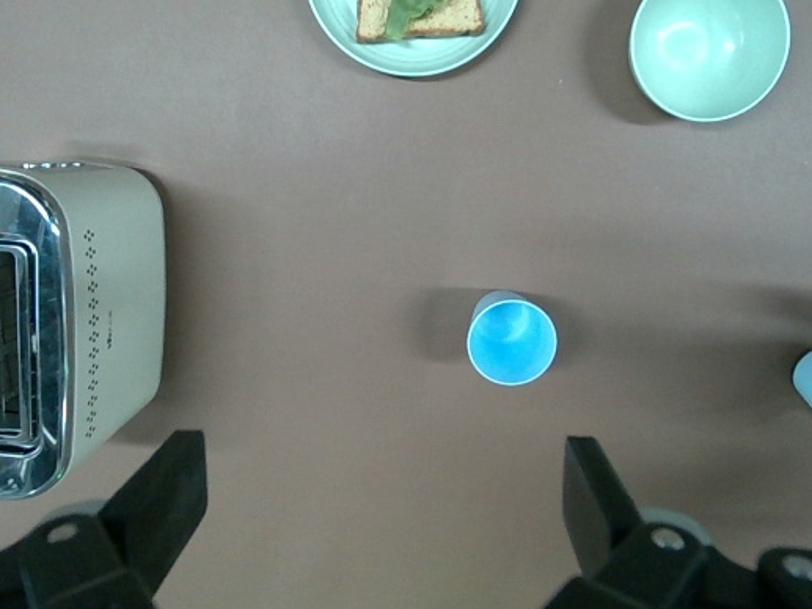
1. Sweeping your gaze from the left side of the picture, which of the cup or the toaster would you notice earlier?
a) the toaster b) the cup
a
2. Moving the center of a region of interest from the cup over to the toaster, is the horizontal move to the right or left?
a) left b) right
a
